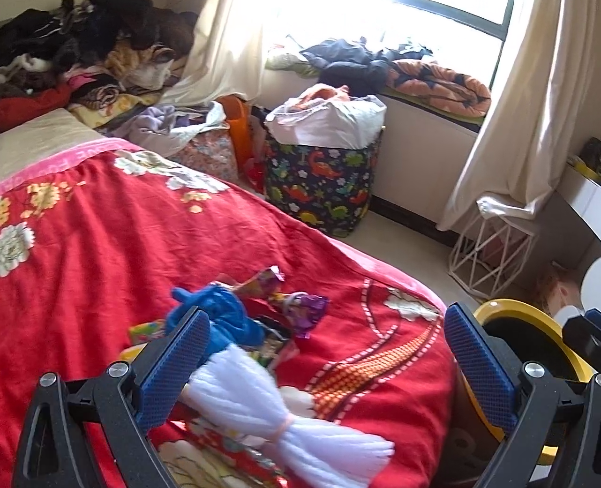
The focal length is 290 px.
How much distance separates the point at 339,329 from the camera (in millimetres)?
304

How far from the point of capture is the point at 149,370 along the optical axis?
7.1 cm

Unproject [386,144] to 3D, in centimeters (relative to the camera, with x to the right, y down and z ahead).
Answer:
(43.6, -51.1, 137.6)

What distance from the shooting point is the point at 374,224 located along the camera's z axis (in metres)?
1.492

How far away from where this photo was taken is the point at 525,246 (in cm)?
100.2

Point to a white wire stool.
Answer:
(492, 252)

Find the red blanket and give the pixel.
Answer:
(66, 252)

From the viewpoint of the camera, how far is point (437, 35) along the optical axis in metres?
1.466

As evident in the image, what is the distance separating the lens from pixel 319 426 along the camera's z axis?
0.570 ft

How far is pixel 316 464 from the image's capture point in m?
0.152

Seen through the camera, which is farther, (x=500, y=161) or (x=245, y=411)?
(x=500, y=161)

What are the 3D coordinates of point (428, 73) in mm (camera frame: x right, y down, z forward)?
(625, -846, 1148)

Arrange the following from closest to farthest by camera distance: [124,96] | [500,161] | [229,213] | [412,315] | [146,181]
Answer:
[412,315] < [229,213] < [146,181] < [500,161] < [124,96]

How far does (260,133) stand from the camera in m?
1.579

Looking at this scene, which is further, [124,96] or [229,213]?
[124,96]

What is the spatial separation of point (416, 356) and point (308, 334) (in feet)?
0.397

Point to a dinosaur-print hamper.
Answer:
(324,177)

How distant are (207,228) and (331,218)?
0.953m

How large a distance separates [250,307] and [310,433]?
0.148m

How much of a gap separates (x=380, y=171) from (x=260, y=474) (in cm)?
149.0
